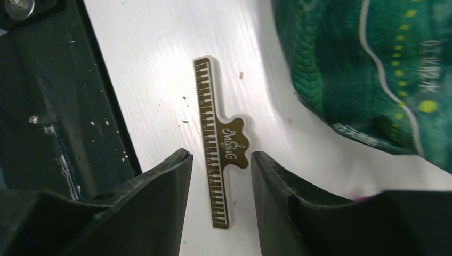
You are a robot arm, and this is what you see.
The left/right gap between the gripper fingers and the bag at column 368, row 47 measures 2.4 inches right.
